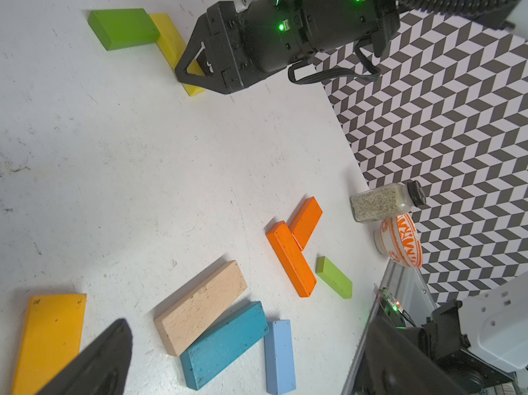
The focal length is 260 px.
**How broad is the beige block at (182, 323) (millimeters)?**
33 mm

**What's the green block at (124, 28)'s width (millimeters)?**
38 mm

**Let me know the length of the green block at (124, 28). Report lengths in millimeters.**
63 mm

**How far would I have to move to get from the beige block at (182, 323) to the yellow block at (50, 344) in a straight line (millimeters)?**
90 mm

